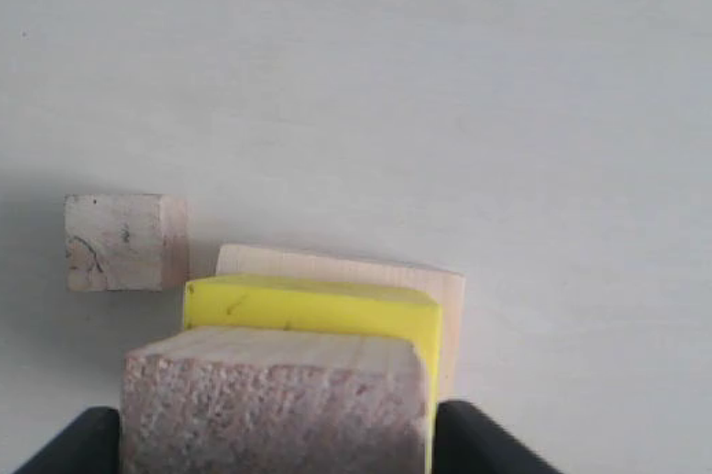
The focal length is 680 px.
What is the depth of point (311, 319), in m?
0.158
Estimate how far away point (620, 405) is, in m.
0.279
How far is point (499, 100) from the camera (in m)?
0.285
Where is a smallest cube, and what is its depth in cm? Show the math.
Position in the image: (127, 243)
Edges: (67, 243), (188, 240)
Span in the image = √((188 - 67)² + (243 - 240)²) = 121 px
Actual span ≈ 5.2 cm
Distance from the camera = focal length · actual span / span in the image = 680 · 5.2 / 121 = 29.2 cm
